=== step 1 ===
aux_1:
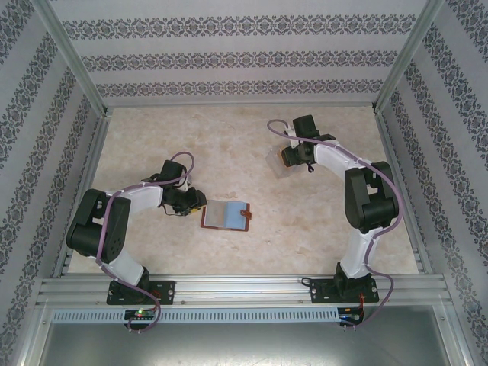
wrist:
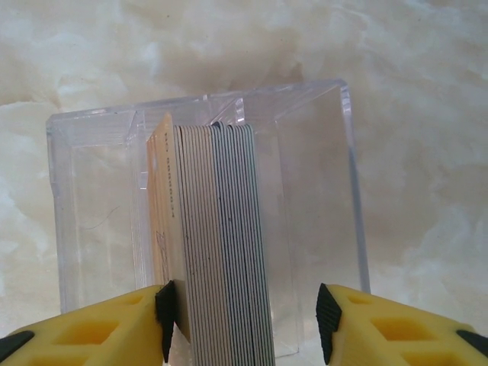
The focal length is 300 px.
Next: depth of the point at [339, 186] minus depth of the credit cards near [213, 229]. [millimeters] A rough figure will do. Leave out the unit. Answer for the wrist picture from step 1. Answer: 72
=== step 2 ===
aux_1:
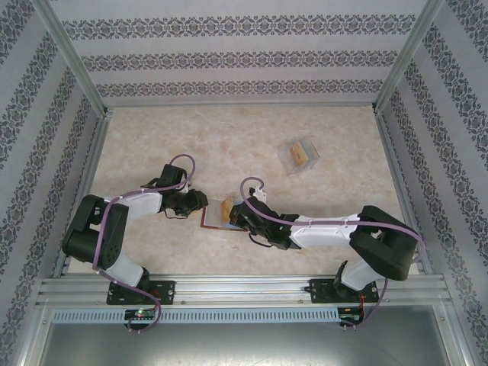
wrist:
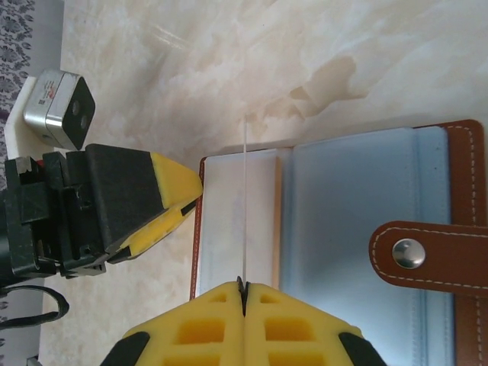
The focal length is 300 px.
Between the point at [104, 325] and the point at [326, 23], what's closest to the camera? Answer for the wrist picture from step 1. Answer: point at [104, 325]
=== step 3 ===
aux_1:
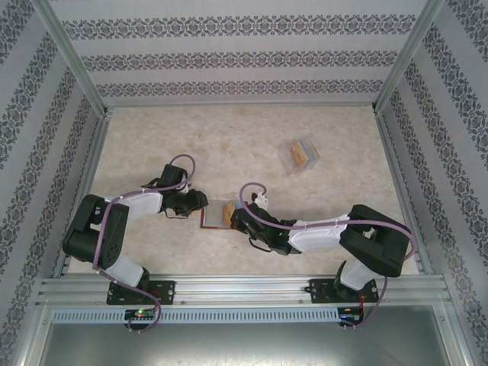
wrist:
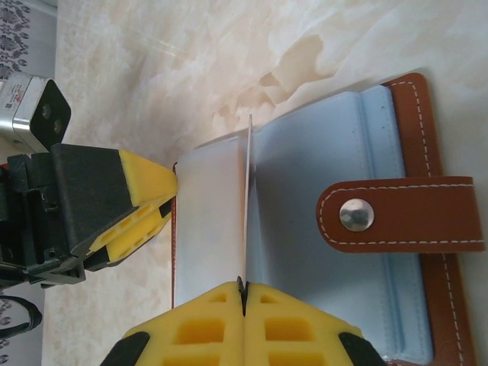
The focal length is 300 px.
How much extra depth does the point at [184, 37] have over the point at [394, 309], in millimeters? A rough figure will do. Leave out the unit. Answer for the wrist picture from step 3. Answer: 129
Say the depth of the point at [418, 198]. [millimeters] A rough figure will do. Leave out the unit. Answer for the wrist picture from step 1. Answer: 160
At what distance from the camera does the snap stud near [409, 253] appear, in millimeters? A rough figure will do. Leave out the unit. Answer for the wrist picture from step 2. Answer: 108
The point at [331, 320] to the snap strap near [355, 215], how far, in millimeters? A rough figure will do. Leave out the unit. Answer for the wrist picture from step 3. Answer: 38
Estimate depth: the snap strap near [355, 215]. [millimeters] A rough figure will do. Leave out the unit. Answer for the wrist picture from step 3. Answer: 95
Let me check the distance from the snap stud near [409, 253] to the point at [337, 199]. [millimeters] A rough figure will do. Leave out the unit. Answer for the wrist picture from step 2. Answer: 38
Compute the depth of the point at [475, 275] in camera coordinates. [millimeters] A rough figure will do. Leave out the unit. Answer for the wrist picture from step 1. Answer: 161
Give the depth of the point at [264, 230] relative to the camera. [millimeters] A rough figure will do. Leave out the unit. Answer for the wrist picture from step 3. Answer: 138
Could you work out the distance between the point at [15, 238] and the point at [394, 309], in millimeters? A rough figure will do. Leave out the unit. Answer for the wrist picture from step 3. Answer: 173
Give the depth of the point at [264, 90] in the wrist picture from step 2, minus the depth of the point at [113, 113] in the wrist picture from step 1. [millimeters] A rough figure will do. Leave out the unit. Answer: 41
